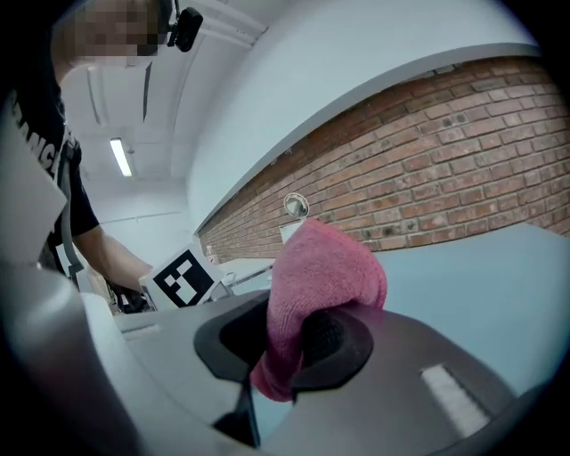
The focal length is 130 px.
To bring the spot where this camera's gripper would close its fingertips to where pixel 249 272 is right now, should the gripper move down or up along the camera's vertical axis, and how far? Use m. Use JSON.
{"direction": "down", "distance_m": 0.254}

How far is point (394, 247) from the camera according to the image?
0.48 m

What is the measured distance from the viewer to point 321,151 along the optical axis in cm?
65.1

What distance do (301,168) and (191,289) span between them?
77.9cm

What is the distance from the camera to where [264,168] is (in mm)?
998

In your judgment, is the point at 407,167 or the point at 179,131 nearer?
the point at 407,167

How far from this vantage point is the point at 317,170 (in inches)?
27.19

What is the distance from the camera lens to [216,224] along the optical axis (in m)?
2.03

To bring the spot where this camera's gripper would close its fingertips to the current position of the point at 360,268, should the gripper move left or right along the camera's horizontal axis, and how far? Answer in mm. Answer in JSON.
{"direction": "right", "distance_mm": 57}

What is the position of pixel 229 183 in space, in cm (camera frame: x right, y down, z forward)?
(-54.3, -37.7, 115.2)

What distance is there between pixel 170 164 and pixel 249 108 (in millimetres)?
3157

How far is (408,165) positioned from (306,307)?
2.068 ft

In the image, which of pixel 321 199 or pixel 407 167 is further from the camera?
pixel 321 199

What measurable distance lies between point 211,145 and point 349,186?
171.6 cm

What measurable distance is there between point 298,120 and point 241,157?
568 mm

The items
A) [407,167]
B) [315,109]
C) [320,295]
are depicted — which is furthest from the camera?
[315,109]

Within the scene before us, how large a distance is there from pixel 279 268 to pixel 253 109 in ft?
3.71

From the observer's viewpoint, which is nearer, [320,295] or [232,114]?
[320,295]

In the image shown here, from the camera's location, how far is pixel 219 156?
1256mm

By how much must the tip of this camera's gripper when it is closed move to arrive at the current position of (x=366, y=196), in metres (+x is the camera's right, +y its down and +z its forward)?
(0.352, -0.179, 0.433)

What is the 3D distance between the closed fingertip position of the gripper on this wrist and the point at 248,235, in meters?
1.28

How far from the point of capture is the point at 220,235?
195.8 cm

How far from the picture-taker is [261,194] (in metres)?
1.07

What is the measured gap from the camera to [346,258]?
0.09 metres

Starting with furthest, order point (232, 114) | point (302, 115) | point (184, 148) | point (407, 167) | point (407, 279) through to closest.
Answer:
point (184, 148), point (232, 114), point (302, 115), point (407, 167), point (407, 279)

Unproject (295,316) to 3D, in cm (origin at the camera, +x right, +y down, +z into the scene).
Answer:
(0.4, 5.7, 7.4)

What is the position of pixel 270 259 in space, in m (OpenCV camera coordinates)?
(-0.146, 0.283, 1.066)
